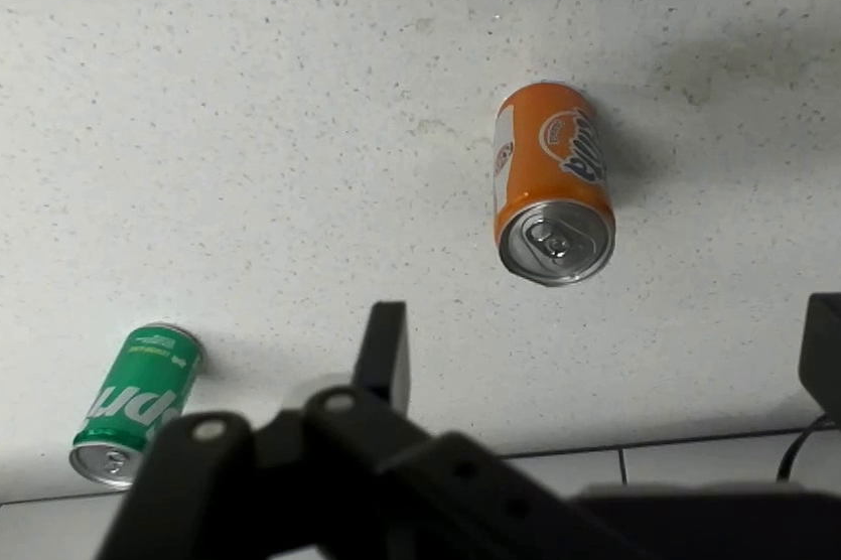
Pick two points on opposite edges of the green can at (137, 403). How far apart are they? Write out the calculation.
Actual size ~ 11.1 cm
Edge pixels: (98, 481), (177, 327)
Size in pixels = sqrt((177 - 98)**2 + (481 - 327)**2) = 173 px
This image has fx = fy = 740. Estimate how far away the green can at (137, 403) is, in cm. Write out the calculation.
Depth = focal length * actual size / size in pixels = 740 * 11.1 / 173 = 47.5 cm
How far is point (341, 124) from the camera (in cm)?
41.3
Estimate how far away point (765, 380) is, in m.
0.540
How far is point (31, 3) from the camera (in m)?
0.376
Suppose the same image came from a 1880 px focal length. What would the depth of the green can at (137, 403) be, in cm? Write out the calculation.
Depth = focal length * actual size / size in pixels = 1880 * 11.1 / 173 = 120.6 cm
